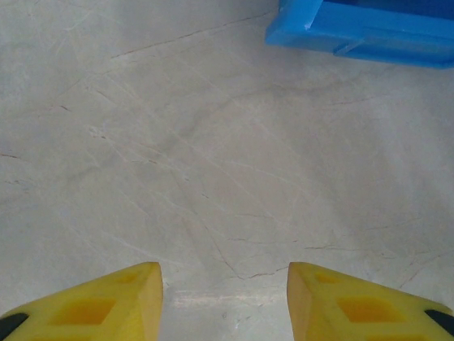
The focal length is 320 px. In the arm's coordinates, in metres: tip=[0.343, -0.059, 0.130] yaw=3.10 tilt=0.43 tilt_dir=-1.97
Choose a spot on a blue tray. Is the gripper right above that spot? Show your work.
Blue tray: at (431, 27)
Going straight down, the gripper lands at: (195, 205)
Error right in the image ≈ 0.111 m
Error up in the image ≈ 0.096 m
Image right, in the arm's axes = (cos(yaw), sin(yaw)) = (cos(3.10), sin(3.10)) = (-0.999, 0.042)
Image up, in the arm's axes = (-sin(yaw), cos(yaw)) = (-0.042, -0.999)
Move = error right · image right + error up · image up = 0.111 · (-0.999, 0.042) + 0.096 · (-0.042, -0.999) = (-0.115, -0.091) m
New position = tip + move = (0.343, -0.059) + (-0.115, -0.091) = (0.228, -0.150) m
Length of the move = √((-0.115)² + (-0.091)²) = 0.147 m
Lined up (within 0.02 m)? 0.147 ≥ 0.02, so no
